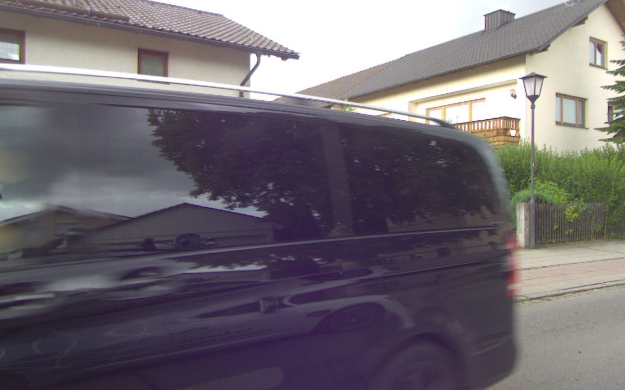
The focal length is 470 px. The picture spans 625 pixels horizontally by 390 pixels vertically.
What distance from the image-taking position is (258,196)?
2.13 metres

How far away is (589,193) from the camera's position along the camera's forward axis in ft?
48.5

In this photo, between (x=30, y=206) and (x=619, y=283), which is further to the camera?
(x=619, y=283)

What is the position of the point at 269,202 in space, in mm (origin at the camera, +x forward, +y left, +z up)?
(2065, 195, -29)

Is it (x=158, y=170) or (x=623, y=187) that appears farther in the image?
(x=623, y=187)

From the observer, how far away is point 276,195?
2150 millimetres

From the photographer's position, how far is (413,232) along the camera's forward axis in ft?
8.19

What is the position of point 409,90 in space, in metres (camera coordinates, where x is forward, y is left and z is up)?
(24.89, -4.93, 5.23)

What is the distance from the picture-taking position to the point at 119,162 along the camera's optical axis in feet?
5.89

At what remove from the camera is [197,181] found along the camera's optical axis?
2.37 metres

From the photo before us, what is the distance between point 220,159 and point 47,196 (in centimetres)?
81

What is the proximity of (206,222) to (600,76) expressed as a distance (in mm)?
25952

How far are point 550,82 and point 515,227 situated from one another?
20.8 metres

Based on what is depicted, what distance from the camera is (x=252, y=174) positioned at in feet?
6.75

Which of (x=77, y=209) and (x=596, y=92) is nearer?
(x=77, y=209)

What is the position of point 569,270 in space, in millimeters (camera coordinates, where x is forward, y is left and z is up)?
(9012, -4634, -1325)

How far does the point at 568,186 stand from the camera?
15195mm

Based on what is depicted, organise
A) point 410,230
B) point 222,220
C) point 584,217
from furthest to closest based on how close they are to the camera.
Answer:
point 584,217
point 410,230
point 222,220

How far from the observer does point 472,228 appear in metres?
2.75

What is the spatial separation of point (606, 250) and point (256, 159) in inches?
475

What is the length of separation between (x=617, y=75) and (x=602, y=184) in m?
12.9

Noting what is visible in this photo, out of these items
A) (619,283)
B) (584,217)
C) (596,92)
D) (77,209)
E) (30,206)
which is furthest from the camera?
(596,92)

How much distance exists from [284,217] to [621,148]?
1977 centimetres
